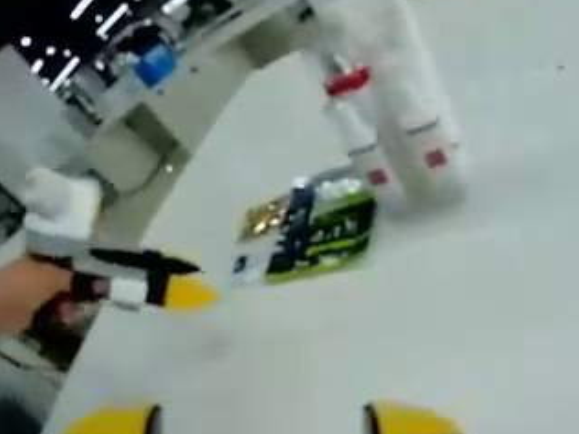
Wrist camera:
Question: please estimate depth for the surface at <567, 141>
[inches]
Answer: 10.7 in, roughly.

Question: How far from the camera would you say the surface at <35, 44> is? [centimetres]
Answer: It's roughly 377.1 cm from the lens.

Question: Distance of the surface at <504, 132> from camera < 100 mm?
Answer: No

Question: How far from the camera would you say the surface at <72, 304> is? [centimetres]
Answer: The depth is 31.0 cm.

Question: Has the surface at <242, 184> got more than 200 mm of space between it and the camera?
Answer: Yes

